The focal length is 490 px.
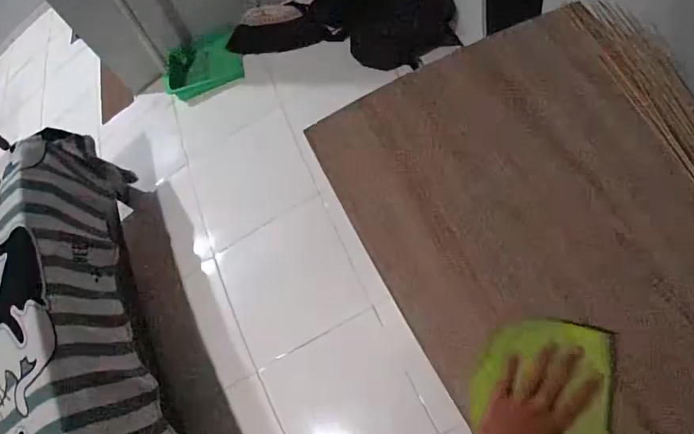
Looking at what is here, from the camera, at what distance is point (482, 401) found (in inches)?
19.73

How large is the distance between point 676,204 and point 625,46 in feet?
0.920

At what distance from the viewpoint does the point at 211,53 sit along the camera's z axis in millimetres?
1978

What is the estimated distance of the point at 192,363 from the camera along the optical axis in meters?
1.437

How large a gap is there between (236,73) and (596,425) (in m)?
1.825

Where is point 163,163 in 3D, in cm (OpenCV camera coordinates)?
(-73.7, -22.5, 185.0)

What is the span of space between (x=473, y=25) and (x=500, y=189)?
0.864 meters

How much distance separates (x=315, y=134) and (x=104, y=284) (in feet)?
3.356

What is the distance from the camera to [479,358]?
0.528 metres

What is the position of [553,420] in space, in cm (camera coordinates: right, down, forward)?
(22.2, 22.4, 47.1)

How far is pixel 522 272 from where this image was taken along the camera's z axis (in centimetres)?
55.3

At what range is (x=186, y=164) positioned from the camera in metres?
1.798

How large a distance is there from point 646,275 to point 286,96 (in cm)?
149.5

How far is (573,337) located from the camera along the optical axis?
0.504 metres

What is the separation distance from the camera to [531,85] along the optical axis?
644 millimetres

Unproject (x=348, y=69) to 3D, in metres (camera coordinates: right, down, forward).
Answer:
(-0.017, -0.538, 1.745)

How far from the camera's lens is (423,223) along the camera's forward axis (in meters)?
0.606

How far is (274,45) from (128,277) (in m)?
1.030
